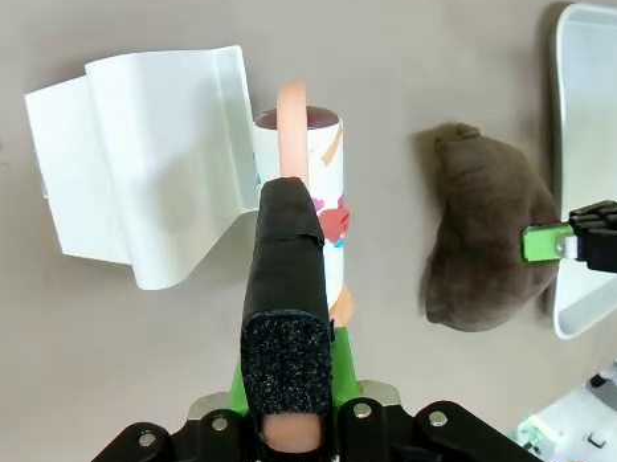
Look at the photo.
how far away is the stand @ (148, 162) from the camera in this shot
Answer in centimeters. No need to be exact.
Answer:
20 centimeters
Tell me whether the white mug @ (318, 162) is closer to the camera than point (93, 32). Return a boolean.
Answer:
True
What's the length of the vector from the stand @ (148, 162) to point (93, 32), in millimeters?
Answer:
120 millimeters
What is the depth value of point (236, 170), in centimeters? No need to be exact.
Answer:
31 centimeters
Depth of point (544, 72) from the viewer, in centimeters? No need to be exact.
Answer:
41 centimeters
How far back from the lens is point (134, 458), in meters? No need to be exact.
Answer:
0.09 meters
